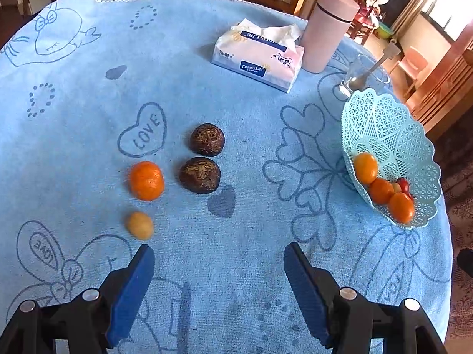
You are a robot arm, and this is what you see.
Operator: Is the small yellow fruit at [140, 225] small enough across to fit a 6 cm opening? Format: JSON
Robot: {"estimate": true}
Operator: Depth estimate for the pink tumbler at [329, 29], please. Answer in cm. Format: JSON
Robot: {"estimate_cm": 28.1}
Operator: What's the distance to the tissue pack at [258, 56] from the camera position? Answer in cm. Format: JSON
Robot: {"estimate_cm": 29.7}
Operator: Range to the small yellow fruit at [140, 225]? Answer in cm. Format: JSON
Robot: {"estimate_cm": 21.1}
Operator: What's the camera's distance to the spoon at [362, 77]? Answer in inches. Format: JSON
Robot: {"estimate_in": 12.6}
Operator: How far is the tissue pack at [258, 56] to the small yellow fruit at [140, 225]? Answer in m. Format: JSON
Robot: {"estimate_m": 0.271}
